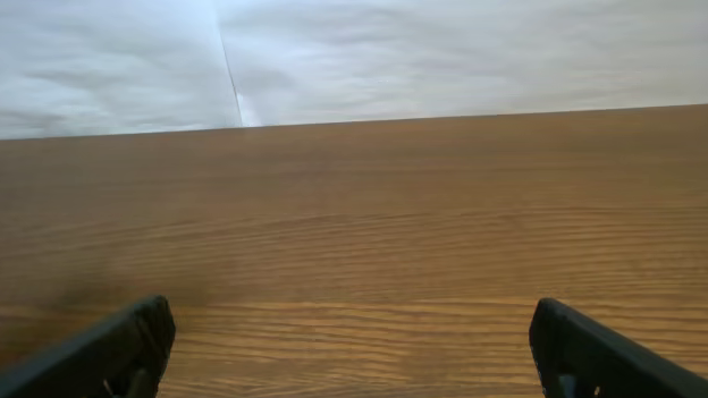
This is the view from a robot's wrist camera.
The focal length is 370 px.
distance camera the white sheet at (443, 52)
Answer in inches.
Approximately 22.4 in.

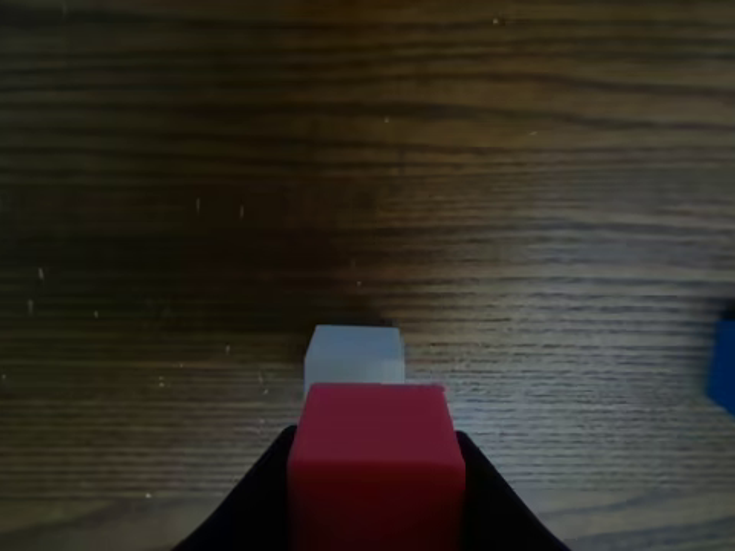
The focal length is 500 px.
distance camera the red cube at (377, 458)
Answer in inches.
Approximately 2.9 in.

